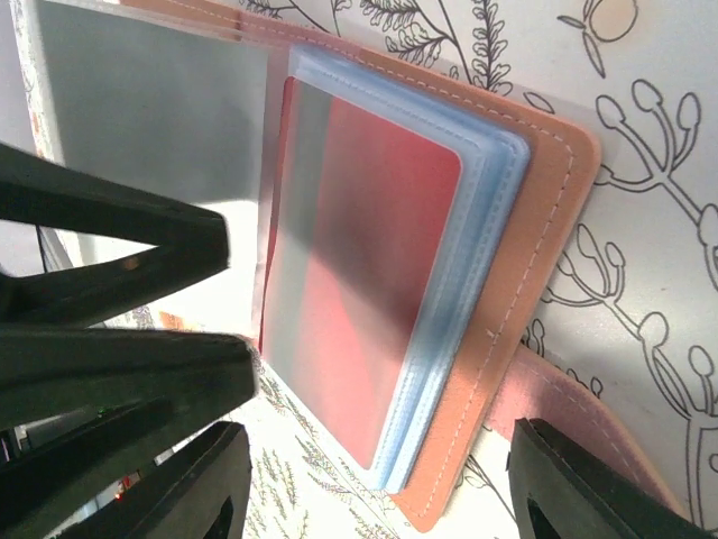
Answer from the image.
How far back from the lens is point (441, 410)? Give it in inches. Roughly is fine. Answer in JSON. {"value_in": 4}
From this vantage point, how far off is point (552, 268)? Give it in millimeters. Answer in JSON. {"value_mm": 83}
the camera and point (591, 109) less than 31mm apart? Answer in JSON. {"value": false}
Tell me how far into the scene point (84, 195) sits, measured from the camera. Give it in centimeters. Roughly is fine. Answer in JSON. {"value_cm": 10}
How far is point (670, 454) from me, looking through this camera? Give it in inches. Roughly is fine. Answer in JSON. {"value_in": 3}
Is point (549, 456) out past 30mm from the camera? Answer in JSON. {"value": true}
